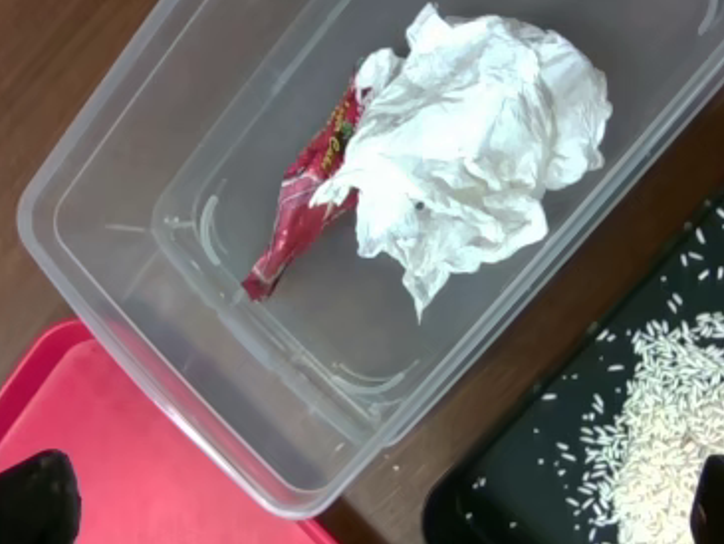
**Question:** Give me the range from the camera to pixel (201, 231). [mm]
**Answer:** The camera is 365 mm from pixel (201, 231).

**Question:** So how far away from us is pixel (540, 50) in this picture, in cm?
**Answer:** Roughly 28.2 cm.

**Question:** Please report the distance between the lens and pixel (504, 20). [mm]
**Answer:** Close to 288 mm.

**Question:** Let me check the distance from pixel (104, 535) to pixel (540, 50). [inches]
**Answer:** I get 13.9 in.

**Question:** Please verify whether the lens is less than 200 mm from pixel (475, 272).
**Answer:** No.

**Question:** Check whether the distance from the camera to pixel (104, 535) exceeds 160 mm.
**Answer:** Yes.

